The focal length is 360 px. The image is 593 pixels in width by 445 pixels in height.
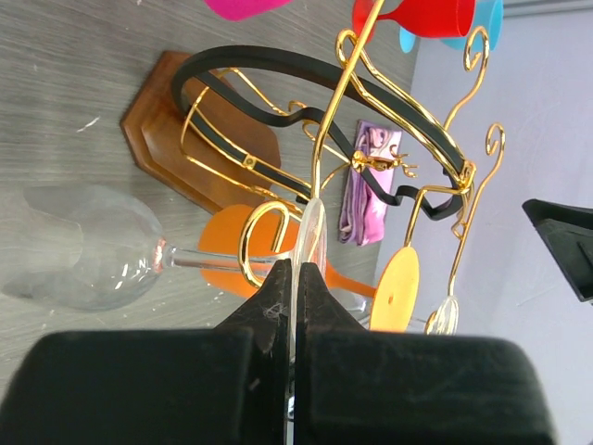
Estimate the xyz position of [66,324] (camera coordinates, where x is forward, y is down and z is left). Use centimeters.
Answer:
(35.1, 9.8, 22.5)

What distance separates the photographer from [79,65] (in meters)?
0.31

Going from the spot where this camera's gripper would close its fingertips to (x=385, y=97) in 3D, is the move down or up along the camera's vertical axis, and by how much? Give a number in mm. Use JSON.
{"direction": "up", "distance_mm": 90}

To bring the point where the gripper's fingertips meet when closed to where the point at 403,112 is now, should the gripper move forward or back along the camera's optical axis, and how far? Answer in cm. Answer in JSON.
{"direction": "forward", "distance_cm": 6.5}

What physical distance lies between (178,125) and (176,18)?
4.18 inches

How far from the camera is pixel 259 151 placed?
48.1 cm

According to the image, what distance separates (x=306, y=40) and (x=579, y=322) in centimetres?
72.8

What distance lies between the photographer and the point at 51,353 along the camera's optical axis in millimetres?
33

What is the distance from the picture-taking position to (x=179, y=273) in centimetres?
44.1

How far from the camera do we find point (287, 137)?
0.54 metres

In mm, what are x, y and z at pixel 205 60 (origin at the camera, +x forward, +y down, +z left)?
(258, -117, 65)

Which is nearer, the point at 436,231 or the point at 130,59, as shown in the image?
the point at 130,59

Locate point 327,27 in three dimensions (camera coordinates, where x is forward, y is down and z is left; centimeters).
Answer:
(54.5, -29.7, -4.6)

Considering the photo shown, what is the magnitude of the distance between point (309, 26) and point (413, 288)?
414 millimetres

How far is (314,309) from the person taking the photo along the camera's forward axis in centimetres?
9.2

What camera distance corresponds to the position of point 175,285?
441mm

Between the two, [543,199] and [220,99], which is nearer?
[220,99]

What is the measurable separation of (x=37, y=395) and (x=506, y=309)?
901 mm

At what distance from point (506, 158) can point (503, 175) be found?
3.5 centimetres

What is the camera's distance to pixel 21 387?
0.103 feet

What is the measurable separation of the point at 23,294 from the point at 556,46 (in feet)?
3.04

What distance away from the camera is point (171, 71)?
366 millimetres

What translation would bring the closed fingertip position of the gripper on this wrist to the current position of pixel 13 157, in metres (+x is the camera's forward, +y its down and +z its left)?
(0.139, -0.071, 0.225)

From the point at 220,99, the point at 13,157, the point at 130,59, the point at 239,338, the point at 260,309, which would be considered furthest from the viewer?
the point at 220,99

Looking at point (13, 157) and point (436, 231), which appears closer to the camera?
point (13, 157)

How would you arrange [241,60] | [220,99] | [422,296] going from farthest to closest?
[422,296], [220,99], [241,60]

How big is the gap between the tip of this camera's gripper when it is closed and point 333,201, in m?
0.53
